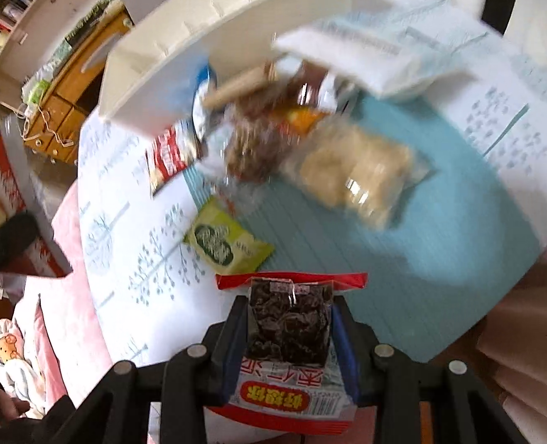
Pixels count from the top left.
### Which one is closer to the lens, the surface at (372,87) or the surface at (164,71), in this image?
the surface at (372,87)

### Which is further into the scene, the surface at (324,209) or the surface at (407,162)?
the surface at (324,209)

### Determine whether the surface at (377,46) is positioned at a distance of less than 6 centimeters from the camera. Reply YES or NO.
NO

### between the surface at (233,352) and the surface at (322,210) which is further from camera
the surface at (322,210)

